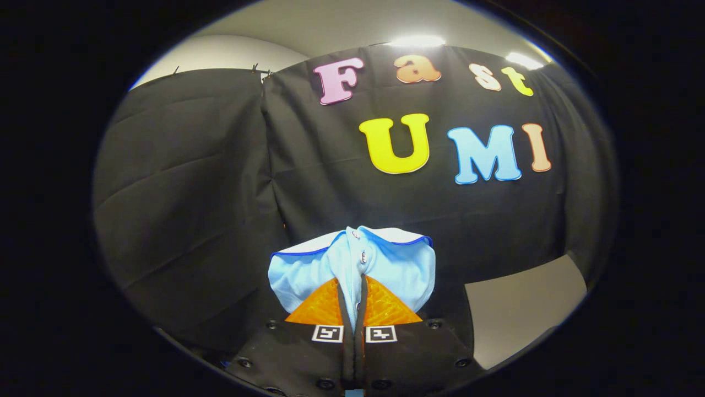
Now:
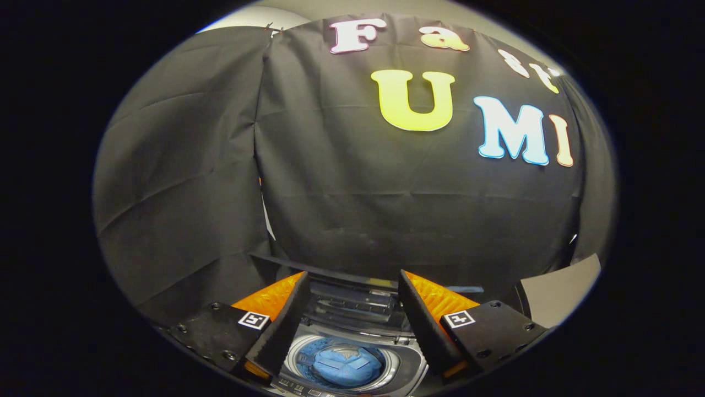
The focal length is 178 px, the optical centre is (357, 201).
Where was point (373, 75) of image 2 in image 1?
[361, 127]
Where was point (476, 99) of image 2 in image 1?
[449, 132]
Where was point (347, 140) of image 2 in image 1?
[349, 188]
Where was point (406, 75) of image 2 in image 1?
[387, 122]
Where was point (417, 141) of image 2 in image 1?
[403, 182]
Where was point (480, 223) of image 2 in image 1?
[466, 237]
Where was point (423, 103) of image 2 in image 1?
[404, 147]
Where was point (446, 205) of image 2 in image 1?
[435, 227]
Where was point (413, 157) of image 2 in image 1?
[402, 195]
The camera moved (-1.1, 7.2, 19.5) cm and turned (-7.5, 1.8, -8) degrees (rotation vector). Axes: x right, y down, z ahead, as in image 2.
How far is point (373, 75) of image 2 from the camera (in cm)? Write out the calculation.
Match in image 1: (361, 127)
Lens distortion: too large to triangulate
Depth ≈ 47.8 cm
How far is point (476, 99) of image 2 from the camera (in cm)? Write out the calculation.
Match in image 1: (449, 132)
Lens distortion: too large to triangulate
Depth ≈ 43.7 cm
